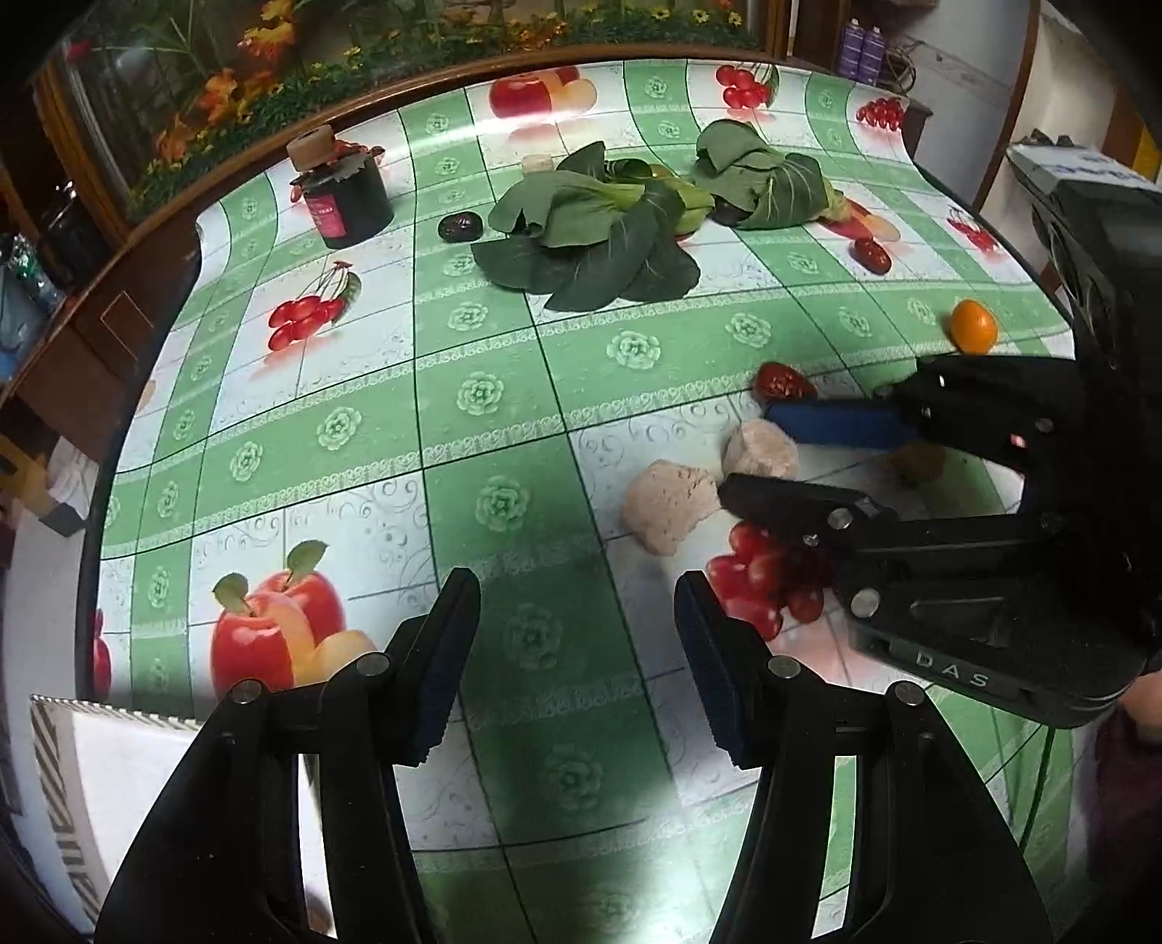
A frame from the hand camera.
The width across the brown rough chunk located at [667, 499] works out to 31 millimetres.
